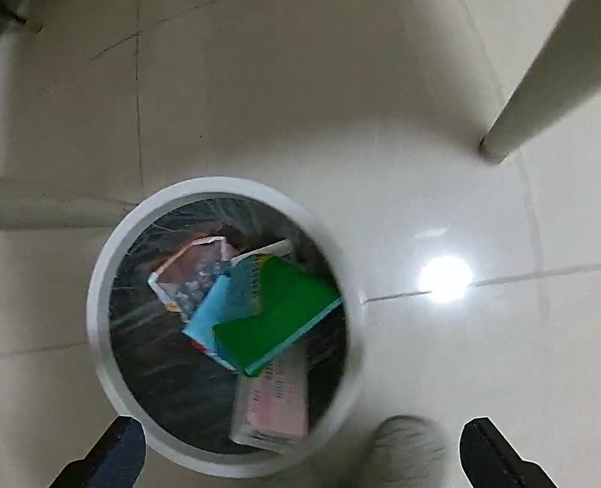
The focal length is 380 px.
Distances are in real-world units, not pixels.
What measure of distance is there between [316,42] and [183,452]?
584 mm

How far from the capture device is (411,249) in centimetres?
50.7

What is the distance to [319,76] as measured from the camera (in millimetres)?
551

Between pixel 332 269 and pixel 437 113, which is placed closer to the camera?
pixel 332 269

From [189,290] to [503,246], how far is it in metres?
0.408

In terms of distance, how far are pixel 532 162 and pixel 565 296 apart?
0.649 feet

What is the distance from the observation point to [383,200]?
0.519 meters

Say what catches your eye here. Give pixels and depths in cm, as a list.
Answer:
- blister pack (271, 406): 25.2 cm

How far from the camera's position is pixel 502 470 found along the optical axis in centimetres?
7.5

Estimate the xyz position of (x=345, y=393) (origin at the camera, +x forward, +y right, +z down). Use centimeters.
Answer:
(24.6, 3.1, 10.1)

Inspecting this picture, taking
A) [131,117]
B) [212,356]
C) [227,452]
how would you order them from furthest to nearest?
[131,117] > [212,356] > [227,452]

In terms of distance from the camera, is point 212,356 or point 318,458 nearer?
point 212,356

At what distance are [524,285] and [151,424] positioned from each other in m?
0.492

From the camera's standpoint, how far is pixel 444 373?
1.590 ft

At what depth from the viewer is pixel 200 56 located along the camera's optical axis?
0.599m

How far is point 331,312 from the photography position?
26.1cm

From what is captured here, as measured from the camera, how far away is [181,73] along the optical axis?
0.604 m

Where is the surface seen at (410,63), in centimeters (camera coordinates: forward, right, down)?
(52.4, 16.2, -27.9)
